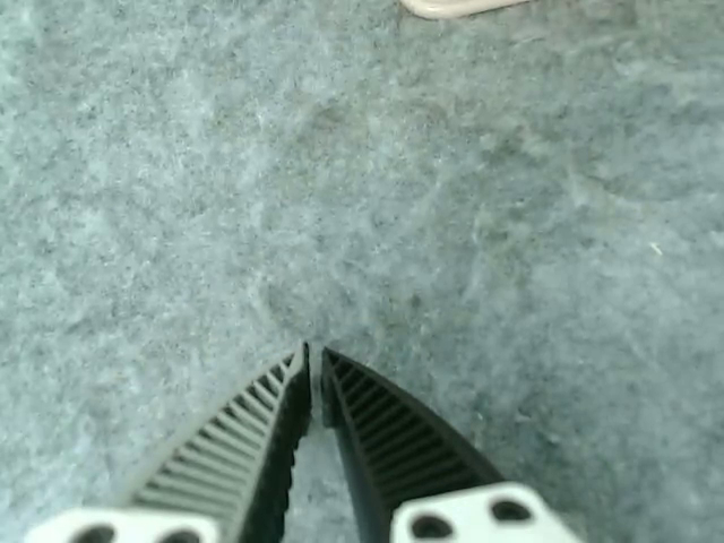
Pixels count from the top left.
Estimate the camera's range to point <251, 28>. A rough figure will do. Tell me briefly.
Point <251, 28> sits about 6 inches away.
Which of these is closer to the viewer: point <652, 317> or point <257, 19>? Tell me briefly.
I'd say point <652, 317>.
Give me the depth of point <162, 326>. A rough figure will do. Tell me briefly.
I'd say 6 inches.
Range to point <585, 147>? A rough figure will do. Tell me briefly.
6 inches, roughly.
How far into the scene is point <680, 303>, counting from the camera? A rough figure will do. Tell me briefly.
About 5 inches.
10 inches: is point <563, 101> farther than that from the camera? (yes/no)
No.
